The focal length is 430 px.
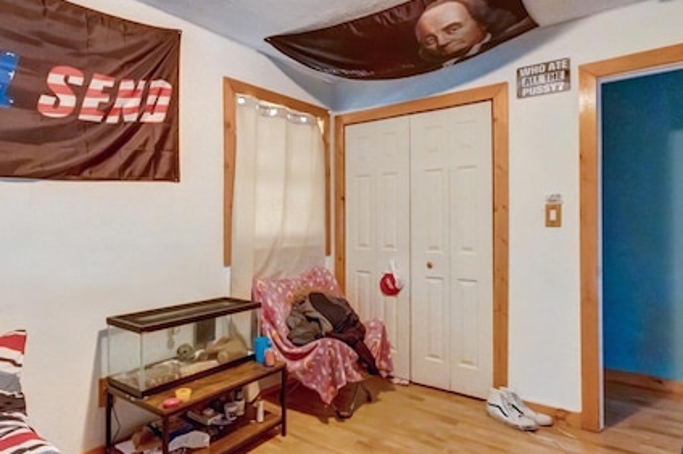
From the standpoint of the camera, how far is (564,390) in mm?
2719

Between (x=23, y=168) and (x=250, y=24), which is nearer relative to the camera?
(x=23, y=168)

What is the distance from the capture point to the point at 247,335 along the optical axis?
105 inches

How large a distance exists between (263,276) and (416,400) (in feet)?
4.55

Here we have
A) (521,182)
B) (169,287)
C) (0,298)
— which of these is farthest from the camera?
(521,182)

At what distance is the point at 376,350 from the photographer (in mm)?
2959

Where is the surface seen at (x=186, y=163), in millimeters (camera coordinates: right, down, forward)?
(-950, -387, 2506)

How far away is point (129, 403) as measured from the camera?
2.10 meters

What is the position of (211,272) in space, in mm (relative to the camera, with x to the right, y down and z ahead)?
(-839, 293, 2668)

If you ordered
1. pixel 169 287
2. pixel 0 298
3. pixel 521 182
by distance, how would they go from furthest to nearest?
pixel 521 182 > pixel 169 287 > pixel 0 298

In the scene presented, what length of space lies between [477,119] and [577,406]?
191cm

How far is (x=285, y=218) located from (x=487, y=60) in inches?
70.6

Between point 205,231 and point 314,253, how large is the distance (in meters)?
1.09

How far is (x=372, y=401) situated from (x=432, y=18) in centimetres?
246

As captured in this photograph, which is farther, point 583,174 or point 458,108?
point 458,108

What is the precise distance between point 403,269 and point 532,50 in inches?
68.4

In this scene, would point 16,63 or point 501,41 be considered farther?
point 501,41

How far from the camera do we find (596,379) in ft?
8.61

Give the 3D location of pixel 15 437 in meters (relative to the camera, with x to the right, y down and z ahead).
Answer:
(-1.07, 0.69, 1.32)

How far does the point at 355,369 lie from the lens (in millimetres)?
2758

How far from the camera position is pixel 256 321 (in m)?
2.79

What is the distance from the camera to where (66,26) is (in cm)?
192

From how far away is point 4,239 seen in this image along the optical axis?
175cm
